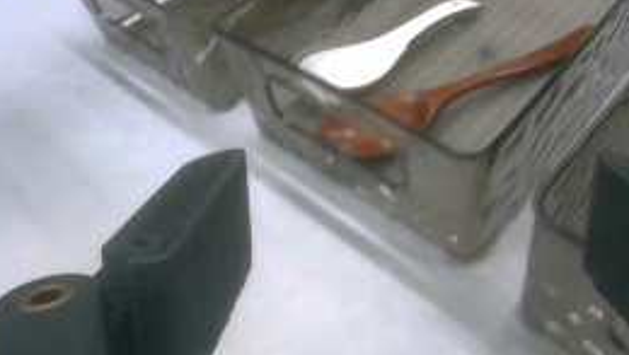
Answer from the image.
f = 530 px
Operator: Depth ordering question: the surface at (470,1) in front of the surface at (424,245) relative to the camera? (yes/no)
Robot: No
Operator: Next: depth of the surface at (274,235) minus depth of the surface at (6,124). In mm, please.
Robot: -99
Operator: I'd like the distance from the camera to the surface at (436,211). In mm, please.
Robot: 215
